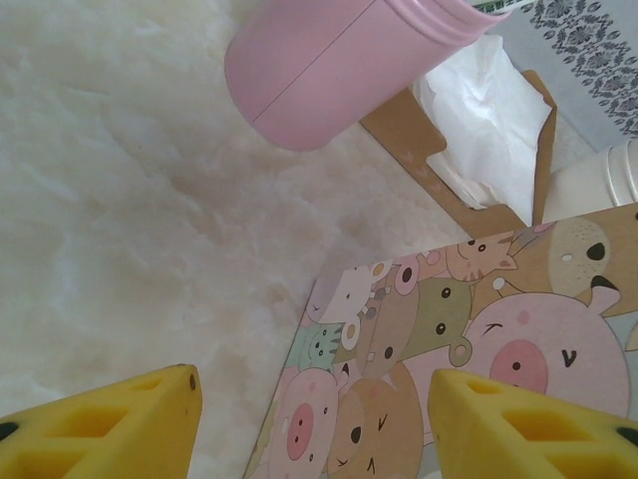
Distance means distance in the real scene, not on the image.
A straight line from the spot at (380, 413) to the spot at (142, 132) would be 20.5 cm long.
From the lens, the spot at (234, 446) is about 22.9 cm away.
The straight-line distance between the spot at (46, 425) and the spot at (308, 225) is 23.8 cm.
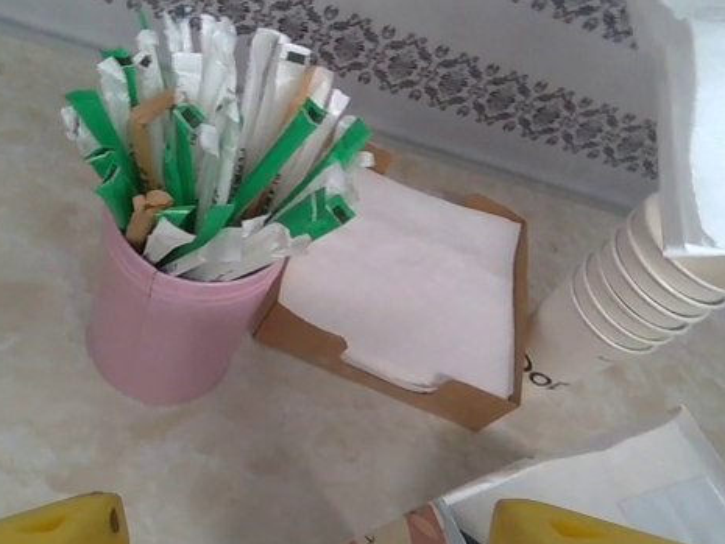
A straight line from the spot at (273, 307) to the spot at (60, 426) would be 16.3 cm long.
From the lens, the spot at (407, 284) is about 51.1 cm away.
The straight-line distance between the spot at (64, 52) and the spot at (407, 284) is 38.7 cm.
